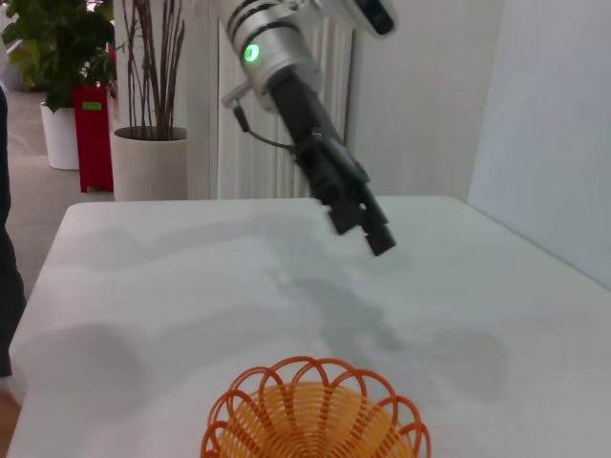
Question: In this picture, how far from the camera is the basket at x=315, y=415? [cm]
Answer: 37.8

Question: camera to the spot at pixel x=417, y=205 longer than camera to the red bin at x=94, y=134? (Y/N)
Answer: N.

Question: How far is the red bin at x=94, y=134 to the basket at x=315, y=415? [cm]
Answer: 310.6

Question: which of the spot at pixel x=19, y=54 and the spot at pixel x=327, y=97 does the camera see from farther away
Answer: spot at pixel x=19, y=54

